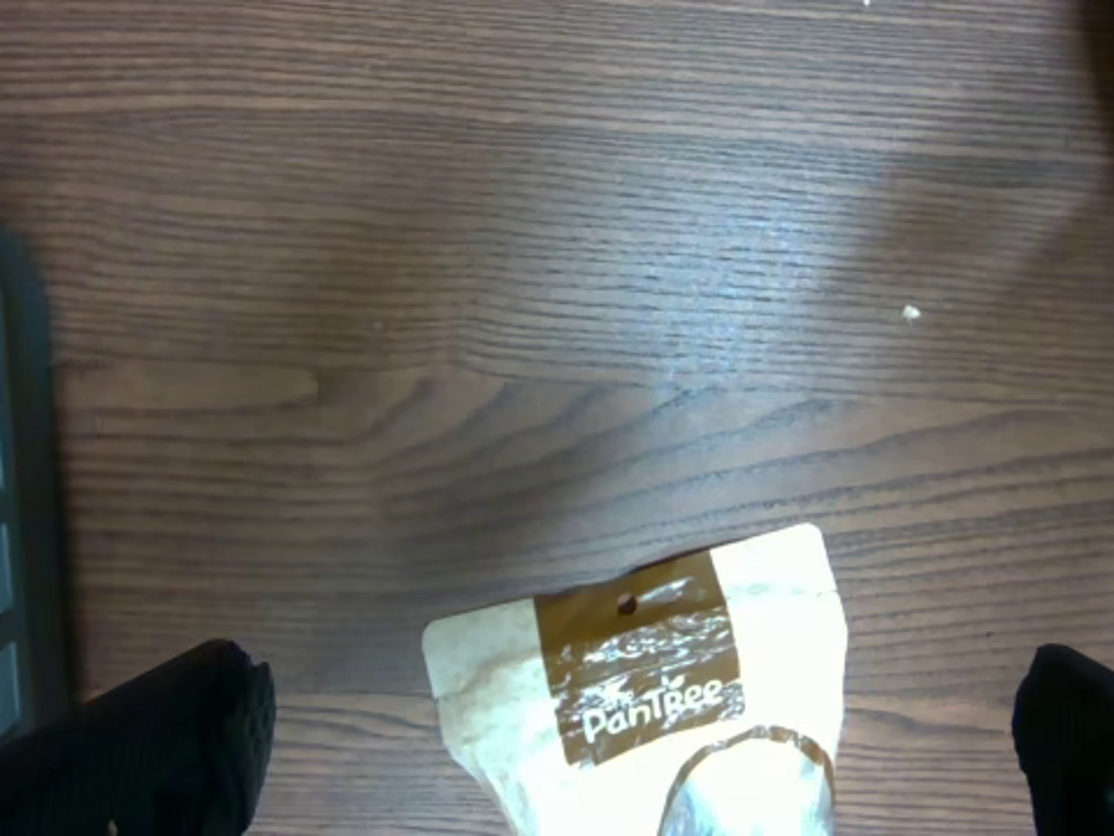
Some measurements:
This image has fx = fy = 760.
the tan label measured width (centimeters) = 7
